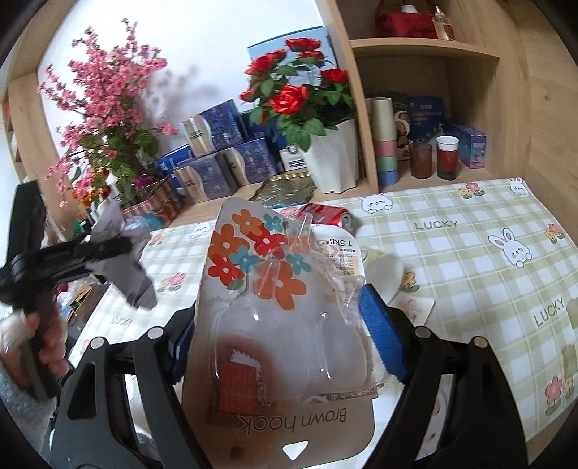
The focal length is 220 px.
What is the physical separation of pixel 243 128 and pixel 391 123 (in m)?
0.498

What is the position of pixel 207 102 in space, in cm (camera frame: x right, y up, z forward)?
(-34.5, 54.5, 78.2)

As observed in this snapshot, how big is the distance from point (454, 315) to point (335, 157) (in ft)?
1.415

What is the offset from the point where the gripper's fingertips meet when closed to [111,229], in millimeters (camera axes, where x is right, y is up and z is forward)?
(-188, 38, 50)

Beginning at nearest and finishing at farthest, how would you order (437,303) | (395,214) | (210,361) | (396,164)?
1. (210,361)
2. (437,303)
3. (395,214)
4. (396,164)

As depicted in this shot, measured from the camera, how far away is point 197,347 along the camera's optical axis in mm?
76

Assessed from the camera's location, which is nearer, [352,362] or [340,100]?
[352,362]

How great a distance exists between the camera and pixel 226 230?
12.5 cm

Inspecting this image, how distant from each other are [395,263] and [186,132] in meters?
0.784

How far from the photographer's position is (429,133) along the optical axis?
2.050ft

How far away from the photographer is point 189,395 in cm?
6.0

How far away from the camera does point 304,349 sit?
0.296 ft

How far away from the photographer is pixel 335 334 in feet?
0.318

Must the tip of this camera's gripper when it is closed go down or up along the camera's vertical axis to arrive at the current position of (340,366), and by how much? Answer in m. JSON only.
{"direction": "down", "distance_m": 0.027}

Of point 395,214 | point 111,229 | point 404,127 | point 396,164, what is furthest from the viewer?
point 404,127

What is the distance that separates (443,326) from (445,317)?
1.4cm

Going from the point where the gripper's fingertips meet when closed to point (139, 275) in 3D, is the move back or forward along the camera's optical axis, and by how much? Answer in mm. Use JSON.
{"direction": "forward", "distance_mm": 64}

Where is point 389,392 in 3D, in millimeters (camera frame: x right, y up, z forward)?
(110, -178, 179)

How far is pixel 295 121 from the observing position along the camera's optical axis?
1.445ft

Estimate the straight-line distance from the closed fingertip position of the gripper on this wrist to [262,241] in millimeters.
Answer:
35

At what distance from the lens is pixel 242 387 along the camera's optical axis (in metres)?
0.073

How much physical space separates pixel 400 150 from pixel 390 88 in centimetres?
24.1

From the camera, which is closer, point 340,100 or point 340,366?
point 340,366

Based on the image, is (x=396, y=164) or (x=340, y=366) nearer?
(x=340, y=366)

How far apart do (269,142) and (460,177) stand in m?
0.636

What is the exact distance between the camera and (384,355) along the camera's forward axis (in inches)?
2.95

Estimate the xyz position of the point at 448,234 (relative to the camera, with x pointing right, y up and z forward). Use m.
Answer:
(0.286, -0.006, 0.327)
